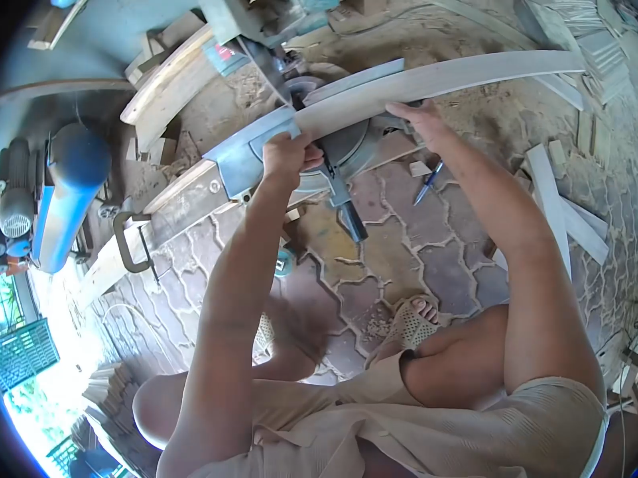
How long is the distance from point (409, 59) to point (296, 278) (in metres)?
0.66

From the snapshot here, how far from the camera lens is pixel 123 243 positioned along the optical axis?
0.51m

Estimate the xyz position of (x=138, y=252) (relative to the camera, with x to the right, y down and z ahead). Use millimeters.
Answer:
(-535, 42, 582)

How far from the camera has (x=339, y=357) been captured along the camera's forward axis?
639 millimetres

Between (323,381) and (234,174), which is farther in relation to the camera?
(323,381)

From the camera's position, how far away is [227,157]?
0.50 meters

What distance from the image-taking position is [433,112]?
36.2 centimetres

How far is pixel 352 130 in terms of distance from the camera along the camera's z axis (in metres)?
0.45

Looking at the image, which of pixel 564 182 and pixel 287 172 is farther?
pixel 564 182

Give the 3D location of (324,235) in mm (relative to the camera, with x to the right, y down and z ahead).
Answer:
(13, -9, 591)

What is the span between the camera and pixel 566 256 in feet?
1.37

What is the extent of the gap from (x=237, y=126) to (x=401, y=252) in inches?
22.15

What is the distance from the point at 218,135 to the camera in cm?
63.3

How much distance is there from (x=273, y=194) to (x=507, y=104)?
2.098ft

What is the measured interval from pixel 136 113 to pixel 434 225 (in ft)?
3.09

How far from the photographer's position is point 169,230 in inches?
22.00

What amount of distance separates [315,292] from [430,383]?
0.40m

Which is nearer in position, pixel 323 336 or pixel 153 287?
pixel 323 336

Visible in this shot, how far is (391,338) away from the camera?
0.55 metres

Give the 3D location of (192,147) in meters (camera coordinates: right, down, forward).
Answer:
(-0.395, -0.278, 0.650)

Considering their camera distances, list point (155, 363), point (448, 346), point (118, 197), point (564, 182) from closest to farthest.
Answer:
point (448, 346) → point (564, 182) → point (118, 197) → point (155, 363)

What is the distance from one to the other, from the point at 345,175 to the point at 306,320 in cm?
39.1

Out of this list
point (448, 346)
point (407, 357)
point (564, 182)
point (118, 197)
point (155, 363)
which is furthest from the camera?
point (155, 363)
